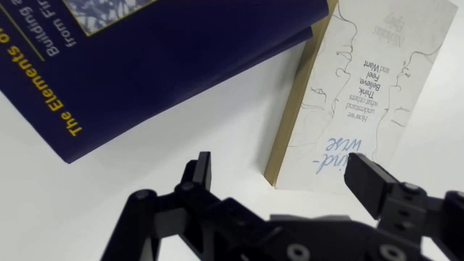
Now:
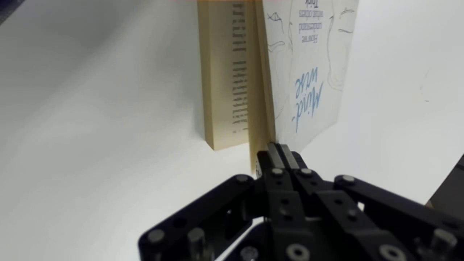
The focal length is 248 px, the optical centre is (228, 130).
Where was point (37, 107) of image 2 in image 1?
[188, 140]
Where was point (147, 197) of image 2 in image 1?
hidden
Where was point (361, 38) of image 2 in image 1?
[425, 143]
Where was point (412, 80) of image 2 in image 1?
[463, 187]
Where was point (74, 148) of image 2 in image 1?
hidden
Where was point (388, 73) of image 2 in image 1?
[442, 177]
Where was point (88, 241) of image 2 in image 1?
[172, 250]
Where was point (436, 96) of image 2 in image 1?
out of view
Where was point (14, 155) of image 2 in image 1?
[159, 168]
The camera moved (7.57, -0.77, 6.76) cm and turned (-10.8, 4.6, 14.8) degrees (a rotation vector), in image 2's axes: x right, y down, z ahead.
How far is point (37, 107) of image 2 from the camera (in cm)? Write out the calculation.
Match in image 1: (188, 140)
Lens distortion: small
Without the rotation = (188, 140) rotated by (10.8, -4.6, -14.8) degrees = (165, 106)
Disparity in x = 165 - 37 = 128 px
Pixels from centre = 165 - 228 = -63 px
Depth = (focal length · move right - pixels from centre · move ahead) / disparity = (248 · 7.57 - (-63) · 6.76) / 128 = (1877.36 - (-425.88)) / 128 = 2303.24 / 128 = 18.0 cm
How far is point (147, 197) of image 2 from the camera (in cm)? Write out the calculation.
Match in image 1: hidden, so can't triangulate
Depth by eye ≈ 24.5 cm
